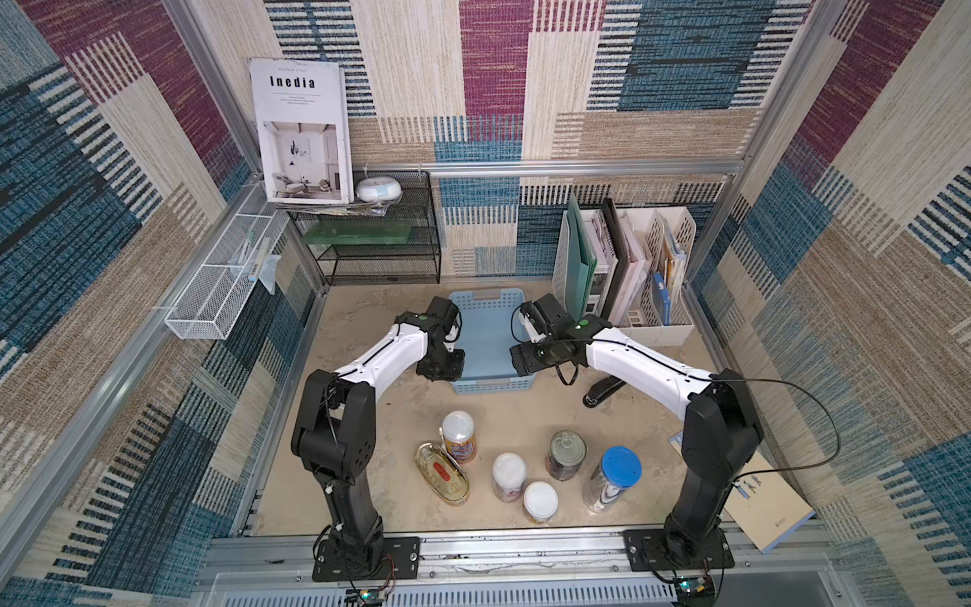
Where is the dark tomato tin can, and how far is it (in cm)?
(568, 450), 78.4 cm
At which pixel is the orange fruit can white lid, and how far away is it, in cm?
(541, 498), 75.9 cm
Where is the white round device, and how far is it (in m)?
(372, 188), 0.884 m
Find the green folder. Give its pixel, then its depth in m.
(581, 263), 0.831 m
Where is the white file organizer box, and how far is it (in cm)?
(634, 263), 83.9 cm
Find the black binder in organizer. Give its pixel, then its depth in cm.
(611, 212), 93.9 cm
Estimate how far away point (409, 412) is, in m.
0.955
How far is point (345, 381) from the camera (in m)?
0.517
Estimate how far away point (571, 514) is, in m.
0.808
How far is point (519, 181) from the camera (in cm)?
101.4
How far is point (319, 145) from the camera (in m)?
0.795
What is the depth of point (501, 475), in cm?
74.1
